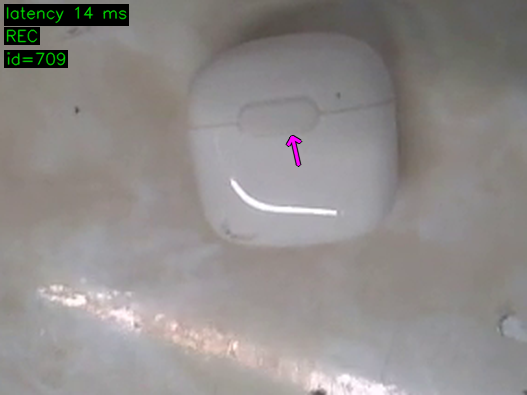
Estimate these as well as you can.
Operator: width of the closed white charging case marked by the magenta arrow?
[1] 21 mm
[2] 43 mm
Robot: [2]
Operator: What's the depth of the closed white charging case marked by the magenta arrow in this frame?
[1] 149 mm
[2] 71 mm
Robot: [1]
